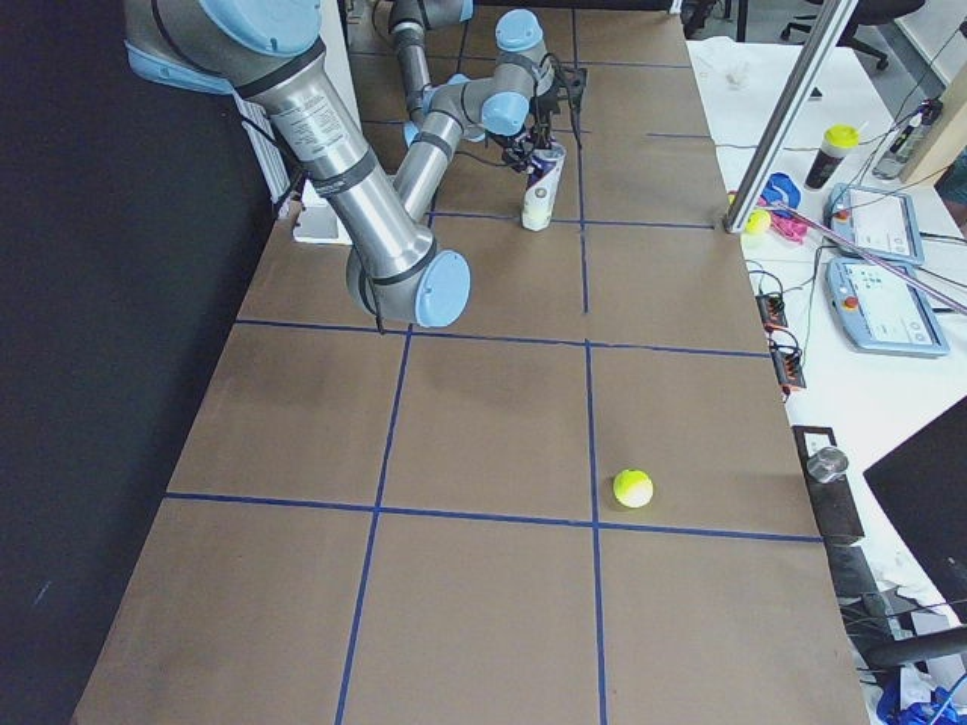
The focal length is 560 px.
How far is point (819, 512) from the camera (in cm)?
104.7
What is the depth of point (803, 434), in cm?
114.1
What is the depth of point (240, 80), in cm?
60.6
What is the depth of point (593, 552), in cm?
98.0
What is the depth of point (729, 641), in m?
0.900
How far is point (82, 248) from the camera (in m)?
0.879
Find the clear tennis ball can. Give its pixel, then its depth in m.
(547, 160), 1.292 m
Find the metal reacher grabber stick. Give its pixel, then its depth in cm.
(828, 233), 155.7 cm
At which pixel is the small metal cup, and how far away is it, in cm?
(828, 464), 108.5 cm
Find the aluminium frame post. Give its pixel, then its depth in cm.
(821, 50), 104.8 cm
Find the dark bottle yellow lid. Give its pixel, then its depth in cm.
(839, 139), 156.1 cm
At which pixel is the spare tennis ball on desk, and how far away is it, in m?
(759, 222), 1.553 m
